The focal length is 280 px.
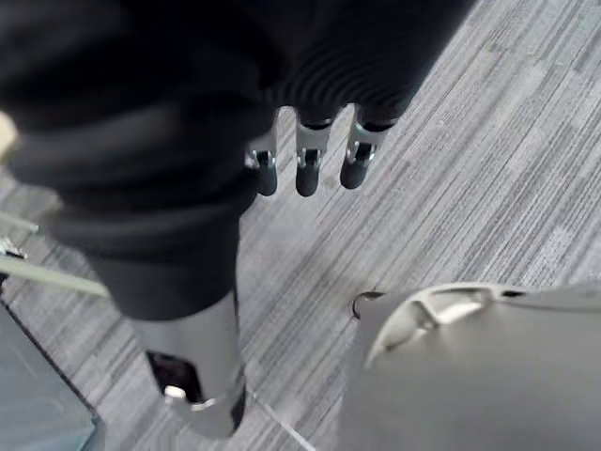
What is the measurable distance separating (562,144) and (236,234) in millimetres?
789

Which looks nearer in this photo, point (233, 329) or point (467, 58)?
point (233, 329)

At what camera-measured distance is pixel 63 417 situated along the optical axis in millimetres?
570

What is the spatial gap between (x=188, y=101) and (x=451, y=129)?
0.740 meters

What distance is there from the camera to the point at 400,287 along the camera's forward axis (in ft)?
1.860

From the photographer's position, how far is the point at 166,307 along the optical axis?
0.055 m

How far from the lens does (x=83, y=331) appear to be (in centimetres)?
70.3

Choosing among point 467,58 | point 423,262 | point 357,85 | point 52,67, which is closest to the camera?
point 52,67

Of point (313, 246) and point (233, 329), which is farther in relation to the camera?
point (313, 246)

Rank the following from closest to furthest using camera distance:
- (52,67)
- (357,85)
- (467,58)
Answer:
(52,67)
(357,85)
(467,58)

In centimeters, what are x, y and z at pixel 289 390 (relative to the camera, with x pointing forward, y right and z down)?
(55.9, -0.4, 30.2)

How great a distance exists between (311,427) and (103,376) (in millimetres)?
485

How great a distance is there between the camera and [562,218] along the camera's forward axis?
1.762 feet

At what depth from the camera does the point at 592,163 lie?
55.3cm

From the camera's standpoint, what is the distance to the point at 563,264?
514mm

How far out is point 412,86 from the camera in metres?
0.081

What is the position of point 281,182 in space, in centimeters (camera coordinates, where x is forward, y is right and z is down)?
(70.3, -2.7, -13.2)

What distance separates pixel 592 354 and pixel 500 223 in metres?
0.519

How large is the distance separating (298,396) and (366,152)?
53.9 cm

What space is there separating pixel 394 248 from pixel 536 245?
0.831 feet

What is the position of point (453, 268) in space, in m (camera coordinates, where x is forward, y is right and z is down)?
(0.555, 0.314, 0.062)

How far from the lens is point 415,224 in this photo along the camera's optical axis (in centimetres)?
59.7

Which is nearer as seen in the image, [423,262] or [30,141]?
[30,141]
